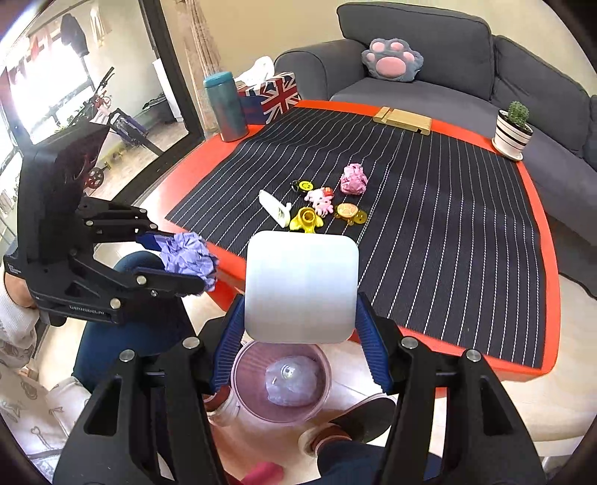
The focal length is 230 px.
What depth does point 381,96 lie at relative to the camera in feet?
2.101

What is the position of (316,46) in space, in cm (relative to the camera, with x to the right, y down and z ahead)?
(6.7, -73.4, 62.9)

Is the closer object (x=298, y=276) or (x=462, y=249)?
(x=298, y=276)

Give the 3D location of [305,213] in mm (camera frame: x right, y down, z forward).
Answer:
(8, -32, 264)

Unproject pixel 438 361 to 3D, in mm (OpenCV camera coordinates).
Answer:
(52, 45, 66)

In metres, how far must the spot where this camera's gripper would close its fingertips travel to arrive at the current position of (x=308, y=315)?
0.024

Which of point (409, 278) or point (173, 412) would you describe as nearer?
point (173, 412)

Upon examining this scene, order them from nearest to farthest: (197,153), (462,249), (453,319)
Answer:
(453,319)
(462,249)
(197,153)

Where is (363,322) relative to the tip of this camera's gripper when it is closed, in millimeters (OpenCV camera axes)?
(29, 1, -30)

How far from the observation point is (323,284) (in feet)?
0.356

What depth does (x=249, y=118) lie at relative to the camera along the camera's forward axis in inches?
19.17

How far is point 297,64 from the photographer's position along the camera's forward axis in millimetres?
617

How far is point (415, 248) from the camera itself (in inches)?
9.40

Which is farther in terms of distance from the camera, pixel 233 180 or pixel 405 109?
pixel 405 109

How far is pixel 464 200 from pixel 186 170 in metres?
0.510

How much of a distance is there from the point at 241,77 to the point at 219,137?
164mm

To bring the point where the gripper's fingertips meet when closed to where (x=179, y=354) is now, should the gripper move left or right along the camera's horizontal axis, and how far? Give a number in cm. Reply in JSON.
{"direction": "left", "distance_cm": 4.4}

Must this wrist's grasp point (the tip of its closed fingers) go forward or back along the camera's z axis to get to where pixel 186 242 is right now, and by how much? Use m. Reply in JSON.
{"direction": "forward", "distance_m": 0.035}

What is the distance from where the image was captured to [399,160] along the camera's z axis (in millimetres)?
341

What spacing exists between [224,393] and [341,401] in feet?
1.033

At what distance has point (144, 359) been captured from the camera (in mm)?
67

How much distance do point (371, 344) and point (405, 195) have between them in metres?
0.259

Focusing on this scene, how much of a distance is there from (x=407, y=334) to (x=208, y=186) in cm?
36.7

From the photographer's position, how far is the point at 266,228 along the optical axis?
11.24 inches

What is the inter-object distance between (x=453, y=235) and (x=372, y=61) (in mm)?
957

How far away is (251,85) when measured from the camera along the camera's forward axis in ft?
1.467

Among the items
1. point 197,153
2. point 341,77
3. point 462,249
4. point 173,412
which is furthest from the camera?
point 341,77
